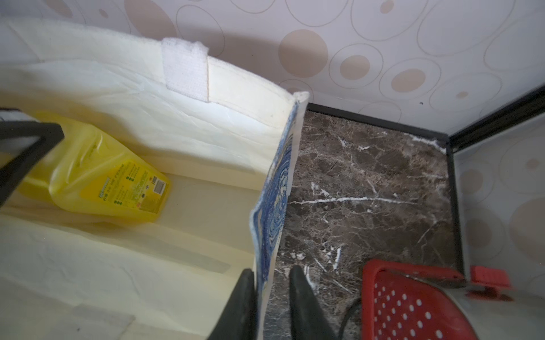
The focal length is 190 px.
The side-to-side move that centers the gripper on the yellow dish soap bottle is 0.212 meters to the left.
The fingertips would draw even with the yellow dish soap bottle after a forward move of 0.143 meters.
